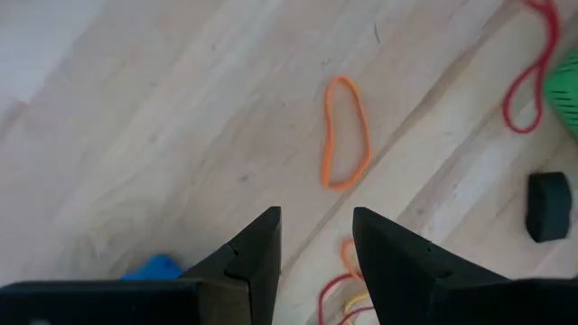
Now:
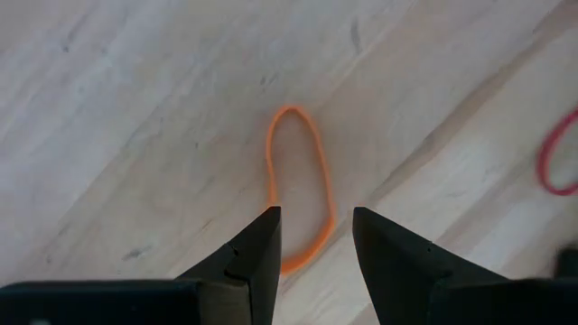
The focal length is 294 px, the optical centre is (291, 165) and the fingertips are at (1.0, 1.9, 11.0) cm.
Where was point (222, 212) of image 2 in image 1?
[298, 149]
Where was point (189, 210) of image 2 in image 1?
[277, 148]
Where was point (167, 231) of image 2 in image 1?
[263, 163]
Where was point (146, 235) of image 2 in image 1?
[250, 166]
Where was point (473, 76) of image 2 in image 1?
[451, 54]
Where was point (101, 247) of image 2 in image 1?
[223, 174]
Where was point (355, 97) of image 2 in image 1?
[378, 70]
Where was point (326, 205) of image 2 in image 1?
[365, 142]
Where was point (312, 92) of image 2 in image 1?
[353, 68]
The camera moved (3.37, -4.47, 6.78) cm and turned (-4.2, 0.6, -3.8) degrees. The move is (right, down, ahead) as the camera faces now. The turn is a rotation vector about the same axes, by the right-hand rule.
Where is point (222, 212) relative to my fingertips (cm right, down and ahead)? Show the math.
In image 1: (298, 149)
Lens distortion: small
Corrected for the turn = (298, 149) rotated by (4.2, -0.6, 3.8) degrees = (297, 128)
Disparity in y = 128 - 212 = -84 px
Pixels from centre = 128 - 165 = -37 px
Depth = (focal length · move down - pixels from centre · move ahead) / disparity = (294 · (-4.47) - (-37) · 6.78) / (-84) = (-1314.18 - (-250.86)) / (-84) = -1063.32 / (-84) = 12.7 cm
Right of the camera = (x - centre x) · depth / focal length = (222 - 291) · 12.7 / 294 = -3.0 cm
Down from the camera = (y - centre y) · depth / focal length = (212 - 165) · 12.7 / 294 = 2.0 cm
From the fingertips = (right, down, depth) - fingertips = (-3.0, 2.0, 12.7) - (1.0, 1.9, 11.0) = (-4.0, 0.1, 1.7) cm
Between the fingers? maybe
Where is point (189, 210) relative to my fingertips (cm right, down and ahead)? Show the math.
In image 1: (277, 148)
Lens distortion: small
Corrected for the turn = (277, 148) rotated by (4.2, -0.6, 3.8) degrees = (276, 125)
Disparity in x = 276 - 189 = 87 px
Pixels from centre = 276 - 291 = -15 px
Depth = (focal length · move right - pixels from centre · move ahead) / disparity = (294 · 3.37 - (-15) · 6.78) / 87 = (990.78 - (-101.7)) / 87 = 1092.48 / 87 = 12.6 cm
Right of the camera = (x - centre x) · depth / focal length = (189 - 291) · 12.6 / 294 = -4.4 cm
Down from the camera = (y - centre y) · depth / focal length = (210 - 165) · 12.6 / 294 = 1.9 cm
From the fingertips = (right, down, depth) - fingertips = (-4.4, 1.9, 12.6) - (1.0, 1.9, 11.0) = (-5.4, 0.0, 1.6) cm
Between the fingers? no
